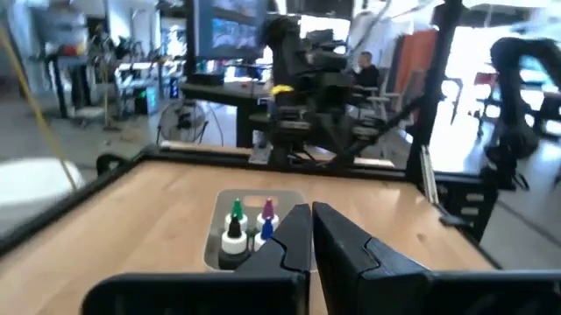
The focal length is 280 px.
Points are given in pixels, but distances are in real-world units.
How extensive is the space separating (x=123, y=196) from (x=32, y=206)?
0.619m

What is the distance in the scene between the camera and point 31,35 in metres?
3.706

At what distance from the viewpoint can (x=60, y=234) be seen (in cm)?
44.9

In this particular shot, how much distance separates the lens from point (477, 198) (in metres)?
0.769

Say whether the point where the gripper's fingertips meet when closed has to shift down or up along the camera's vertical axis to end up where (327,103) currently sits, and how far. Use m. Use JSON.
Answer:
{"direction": "up", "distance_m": 0.118}

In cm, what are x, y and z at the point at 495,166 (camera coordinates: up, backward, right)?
(-1.6, -77.0, 58.3)

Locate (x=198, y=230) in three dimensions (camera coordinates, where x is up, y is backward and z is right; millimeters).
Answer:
(-120, -488, -145)

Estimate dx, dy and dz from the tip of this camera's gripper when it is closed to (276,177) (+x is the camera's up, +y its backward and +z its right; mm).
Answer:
(-23, -627, -26)

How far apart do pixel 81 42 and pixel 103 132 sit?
4.334ft

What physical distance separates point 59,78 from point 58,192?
3.699 m

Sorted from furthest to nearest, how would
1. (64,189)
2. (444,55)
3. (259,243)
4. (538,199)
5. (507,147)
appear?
(538,199), (64,189), (507,147), (444,55), (259,243)

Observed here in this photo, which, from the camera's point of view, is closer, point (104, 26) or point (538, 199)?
point (538, 199)

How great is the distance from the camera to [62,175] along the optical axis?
1.086m

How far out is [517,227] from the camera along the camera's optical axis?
7.160 ft

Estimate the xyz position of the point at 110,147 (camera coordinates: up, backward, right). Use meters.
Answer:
(0.147, -3.063, -1.867)

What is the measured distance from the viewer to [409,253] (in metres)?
0.470

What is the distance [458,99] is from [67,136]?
5.046 meters

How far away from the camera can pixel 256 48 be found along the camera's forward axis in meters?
1.600

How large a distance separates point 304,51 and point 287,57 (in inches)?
1.53

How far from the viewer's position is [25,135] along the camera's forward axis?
326.0 centimetres

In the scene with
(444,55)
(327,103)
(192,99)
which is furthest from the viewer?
(192,99)

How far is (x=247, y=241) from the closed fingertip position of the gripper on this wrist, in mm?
232

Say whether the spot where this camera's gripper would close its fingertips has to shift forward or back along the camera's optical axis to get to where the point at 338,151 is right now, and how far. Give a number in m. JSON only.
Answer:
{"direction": "forward", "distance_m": 0.325}

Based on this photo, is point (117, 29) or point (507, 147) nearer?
point (507, 147)

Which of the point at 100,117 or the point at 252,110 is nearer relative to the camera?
the point at 252,110

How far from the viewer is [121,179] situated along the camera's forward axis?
64.9 centimetres

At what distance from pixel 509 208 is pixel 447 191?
232.2cm
